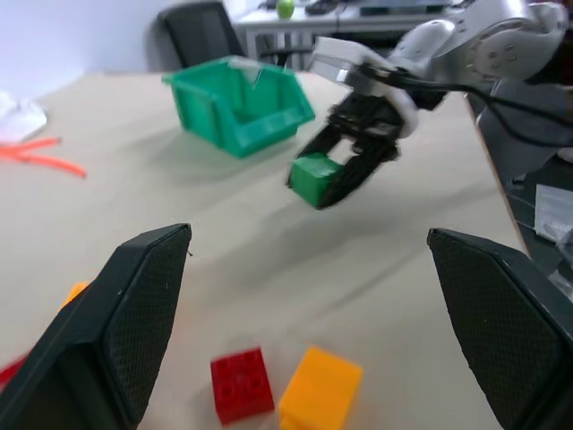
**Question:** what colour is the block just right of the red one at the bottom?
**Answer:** It's a yellowish orange.

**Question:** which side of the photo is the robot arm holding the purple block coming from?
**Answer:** Upper right, but the block's green

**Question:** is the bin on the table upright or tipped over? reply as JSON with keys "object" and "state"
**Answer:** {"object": "bin", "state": "upright"}

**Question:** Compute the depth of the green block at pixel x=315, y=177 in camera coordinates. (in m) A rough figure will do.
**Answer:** The camera's distance to the green block at pixel x=315, y=177 comes out to 0.30 metres.

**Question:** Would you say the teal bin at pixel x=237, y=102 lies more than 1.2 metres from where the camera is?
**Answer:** no

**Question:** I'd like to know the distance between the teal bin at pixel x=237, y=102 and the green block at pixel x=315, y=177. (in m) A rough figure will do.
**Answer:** Between the teal bin at pixel x=237, y=102 and the green block at pixel x=315, y=177, the distance is 0.30 metres.

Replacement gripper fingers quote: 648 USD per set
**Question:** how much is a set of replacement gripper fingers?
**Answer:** 648 USD

